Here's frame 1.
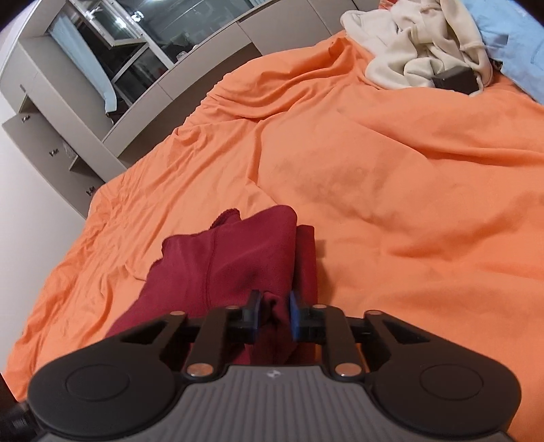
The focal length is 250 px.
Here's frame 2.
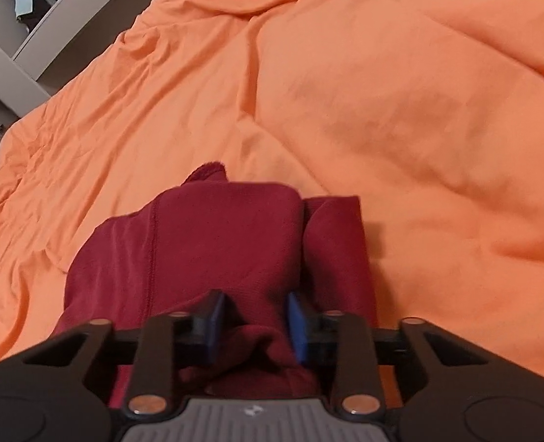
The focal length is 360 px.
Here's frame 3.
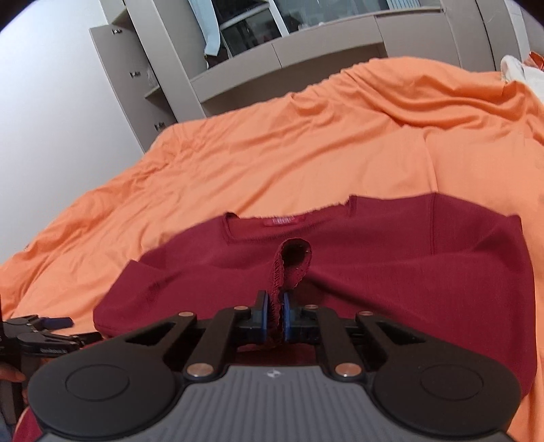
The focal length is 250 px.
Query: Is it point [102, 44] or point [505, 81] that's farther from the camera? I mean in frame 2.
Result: point [102, 44]
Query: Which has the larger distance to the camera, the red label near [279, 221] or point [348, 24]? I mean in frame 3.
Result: point [348, 24]
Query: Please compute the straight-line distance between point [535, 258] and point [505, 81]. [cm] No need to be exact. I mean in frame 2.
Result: 10 cm
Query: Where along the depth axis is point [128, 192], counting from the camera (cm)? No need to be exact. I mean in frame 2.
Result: 42 cm
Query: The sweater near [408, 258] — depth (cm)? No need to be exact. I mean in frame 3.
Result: 20 cm
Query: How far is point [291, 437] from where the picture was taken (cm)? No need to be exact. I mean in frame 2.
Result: 5 cm
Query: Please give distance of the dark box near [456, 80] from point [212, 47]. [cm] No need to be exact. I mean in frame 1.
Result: 159 cm
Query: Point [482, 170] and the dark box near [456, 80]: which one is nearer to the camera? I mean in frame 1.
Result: point [482, 170]
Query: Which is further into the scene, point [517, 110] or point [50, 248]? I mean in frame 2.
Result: point [50, 248]
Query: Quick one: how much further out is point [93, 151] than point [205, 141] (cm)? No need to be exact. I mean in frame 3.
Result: 40 cm
